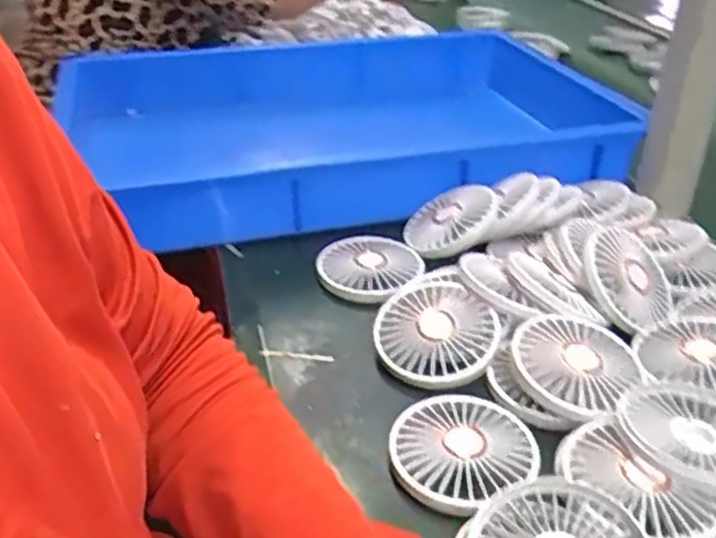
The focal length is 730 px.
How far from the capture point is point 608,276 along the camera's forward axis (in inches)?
21.34

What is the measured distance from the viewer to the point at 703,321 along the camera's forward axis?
52.4 cm

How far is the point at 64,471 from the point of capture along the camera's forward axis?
0.24 metres

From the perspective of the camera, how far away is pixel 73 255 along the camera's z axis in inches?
10.90

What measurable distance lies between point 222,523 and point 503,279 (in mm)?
287

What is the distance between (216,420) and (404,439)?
13.2cm

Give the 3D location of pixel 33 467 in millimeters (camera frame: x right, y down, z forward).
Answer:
(-100, 61, 226)

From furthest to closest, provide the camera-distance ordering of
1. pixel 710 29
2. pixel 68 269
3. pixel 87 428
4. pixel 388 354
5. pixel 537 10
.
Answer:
pixel 537 10 > pixel 710 29 > pixel 388 354 > pixel 68 269 > pixel 87 428

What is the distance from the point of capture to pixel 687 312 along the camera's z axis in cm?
53.9

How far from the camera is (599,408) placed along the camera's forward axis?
0.45 meters

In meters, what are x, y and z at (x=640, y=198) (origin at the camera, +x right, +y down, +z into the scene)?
(0.262, -0.065, 0.675)

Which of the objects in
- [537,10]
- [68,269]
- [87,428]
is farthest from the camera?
[537,10]

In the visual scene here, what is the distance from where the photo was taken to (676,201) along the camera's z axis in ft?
2.29

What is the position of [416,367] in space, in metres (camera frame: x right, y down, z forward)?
(0.040, 0.068, 0.503)

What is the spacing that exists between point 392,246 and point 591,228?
167mm

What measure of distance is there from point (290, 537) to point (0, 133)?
0.20 metres

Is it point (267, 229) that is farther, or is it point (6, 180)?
point (267, 229)

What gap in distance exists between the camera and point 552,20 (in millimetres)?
1472

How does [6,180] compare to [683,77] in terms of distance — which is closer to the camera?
[6,180]

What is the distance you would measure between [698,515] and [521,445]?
102mm

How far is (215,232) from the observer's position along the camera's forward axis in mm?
651

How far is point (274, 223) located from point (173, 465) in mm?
318

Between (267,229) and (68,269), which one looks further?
(267,229)
